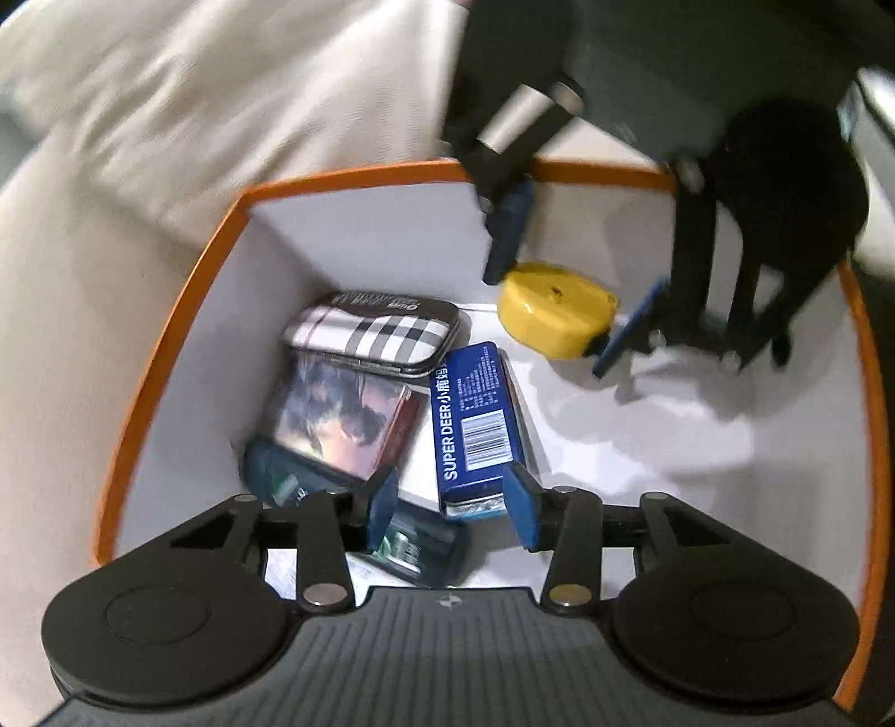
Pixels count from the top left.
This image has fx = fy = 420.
camera to the blue box at pixel [476, 423] distance pls
In centimeters, please. Answer: ~20.4 centimetres.
What's the grasp width for the blue box at pixel [476, 423]? In centimeters, please. Answer: ~4.2 centimetres.
